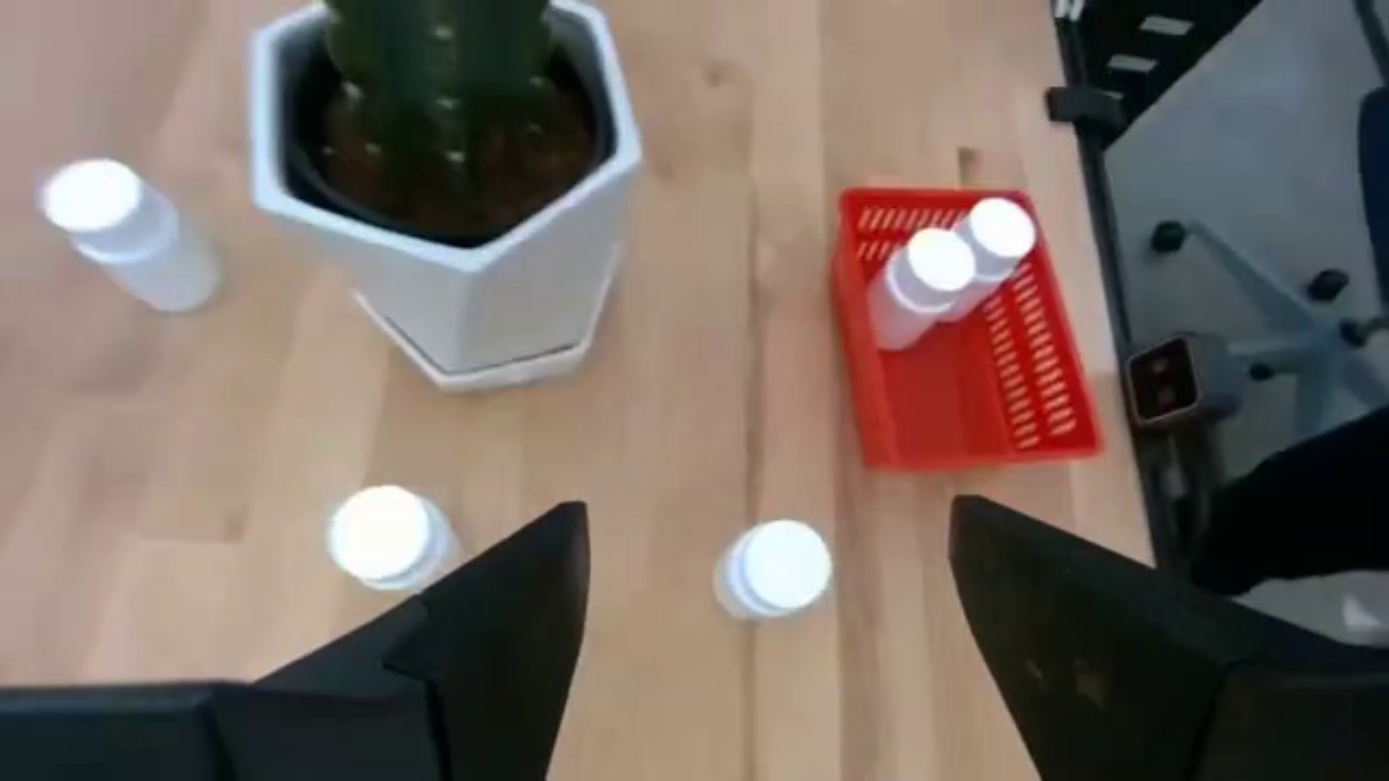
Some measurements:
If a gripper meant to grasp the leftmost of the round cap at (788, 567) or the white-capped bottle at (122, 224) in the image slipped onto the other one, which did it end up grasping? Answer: the round cap
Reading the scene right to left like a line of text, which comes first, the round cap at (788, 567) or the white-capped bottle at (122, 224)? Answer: the round cap
